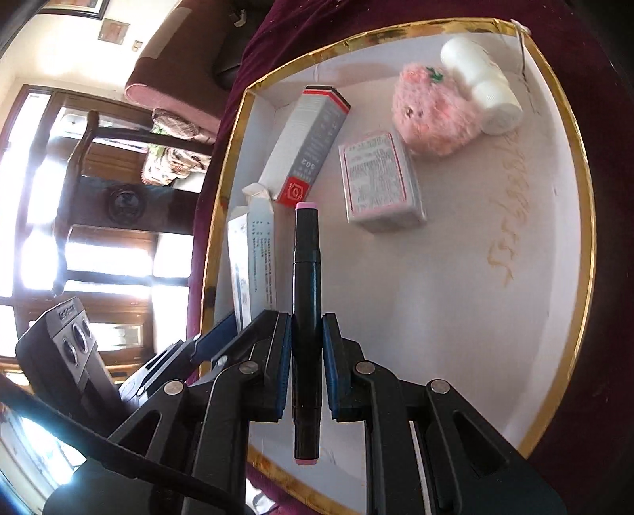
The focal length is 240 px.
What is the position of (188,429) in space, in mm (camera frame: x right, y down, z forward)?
(-35, 47, 52)

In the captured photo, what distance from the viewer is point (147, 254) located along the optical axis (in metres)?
2.150

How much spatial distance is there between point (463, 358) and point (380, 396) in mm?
79

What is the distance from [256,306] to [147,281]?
0.458 meters

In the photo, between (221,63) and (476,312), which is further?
(221,63)

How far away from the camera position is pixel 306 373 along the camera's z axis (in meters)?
0.106

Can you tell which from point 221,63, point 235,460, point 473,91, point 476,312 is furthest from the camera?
point 221,63

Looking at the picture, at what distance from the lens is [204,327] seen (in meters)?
0.224

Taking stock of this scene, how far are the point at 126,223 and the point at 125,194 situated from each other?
6.4cm

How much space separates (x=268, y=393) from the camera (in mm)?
68

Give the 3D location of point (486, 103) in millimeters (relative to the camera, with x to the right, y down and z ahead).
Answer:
(80, -72, 71)

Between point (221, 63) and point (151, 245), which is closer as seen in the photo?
point (221, 63)

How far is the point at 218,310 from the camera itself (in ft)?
0.754

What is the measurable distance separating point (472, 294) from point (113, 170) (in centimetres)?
278.3

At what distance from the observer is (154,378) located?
0.444 ft

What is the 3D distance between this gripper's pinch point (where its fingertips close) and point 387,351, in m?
0.051

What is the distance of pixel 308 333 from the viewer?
111 millimetres

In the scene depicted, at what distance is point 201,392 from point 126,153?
2.773 m

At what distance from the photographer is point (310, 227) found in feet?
0.408

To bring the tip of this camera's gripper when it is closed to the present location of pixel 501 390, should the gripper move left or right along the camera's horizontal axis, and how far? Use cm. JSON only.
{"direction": "right", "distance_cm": 10.2}

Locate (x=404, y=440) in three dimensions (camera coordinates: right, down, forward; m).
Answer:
(0.023, 0.043, 0.045)

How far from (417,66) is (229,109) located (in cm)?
31.1

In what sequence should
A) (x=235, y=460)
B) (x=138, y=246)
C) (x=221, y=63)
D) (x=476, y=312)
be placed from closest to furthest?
(x=235, y=460) < (x=476, y=312) < (x=221, y=63) < (x=138, y=246)

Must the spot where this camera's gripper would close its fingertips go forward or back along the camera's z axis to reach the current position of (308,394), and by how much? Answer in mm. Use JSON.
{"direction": "back", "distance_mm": 25}

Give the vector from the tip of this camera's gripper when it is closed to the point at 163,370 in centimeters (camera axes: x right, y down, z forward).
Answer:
(-10.4, 3.9, 1.1)

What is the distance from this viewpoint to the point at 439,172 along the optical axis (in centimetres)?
11.7

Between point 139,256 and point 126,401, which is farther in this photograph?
point 139,256
